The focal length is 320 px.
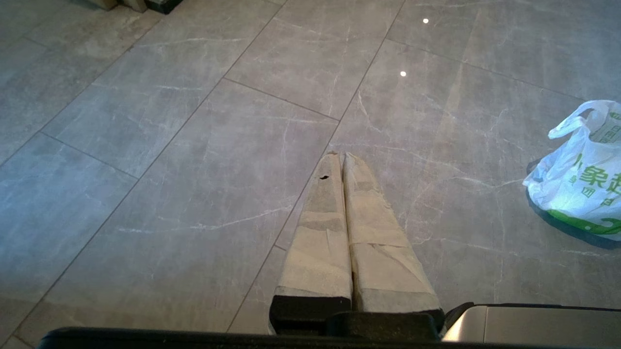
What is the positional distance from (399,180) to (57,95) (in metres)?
1.08

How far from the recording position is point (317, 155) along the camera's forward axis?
0.87 m

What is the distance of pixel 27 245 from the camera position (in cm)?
75.8

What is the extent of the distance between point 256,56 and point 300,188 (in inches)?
20.99

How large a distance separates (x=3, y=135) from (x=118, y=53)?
0.42 meters

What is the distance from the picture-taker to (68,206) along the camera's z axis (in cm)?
80.7

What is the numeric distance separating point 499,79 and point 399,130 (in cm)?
42.7

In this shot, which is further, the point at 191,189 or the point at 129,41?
the point at 129,41

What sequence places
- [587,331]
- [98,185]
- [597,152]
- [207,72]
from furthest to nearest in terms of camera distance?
[207,72] → [98,185] → [597,152] → [587,331]

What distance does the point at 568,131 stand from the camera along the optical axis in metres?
0.71

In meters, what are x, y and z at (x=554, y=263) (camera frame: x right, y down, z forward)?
(0.581, 0.199, 0.754)

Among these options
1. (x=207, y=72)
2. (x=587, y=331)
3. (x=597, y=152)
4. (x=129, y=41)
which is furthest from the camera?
(x=129, y=41)

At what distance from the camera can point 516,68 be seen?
1066 millimetres

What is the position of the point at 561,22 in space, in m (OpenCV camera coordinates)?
(0.946, -0.602, 1.191)

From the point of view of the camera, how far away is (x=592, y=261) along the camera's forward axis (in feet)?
2.49

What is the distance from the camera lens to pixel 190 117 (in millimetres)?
947

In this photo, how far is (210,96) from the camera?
989mm

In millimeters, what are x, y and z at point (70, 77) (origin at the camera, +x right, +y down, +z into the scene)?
(-793, -337, 1021)

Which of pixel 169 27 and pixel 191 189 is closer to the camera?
pixel 191 189

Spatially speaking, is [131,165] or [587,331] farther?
[131,165]

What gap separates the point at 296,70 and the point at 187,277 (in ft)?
2.34

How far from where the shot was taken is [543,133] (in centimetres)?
93.5

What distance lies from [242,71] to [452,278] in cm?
87.4
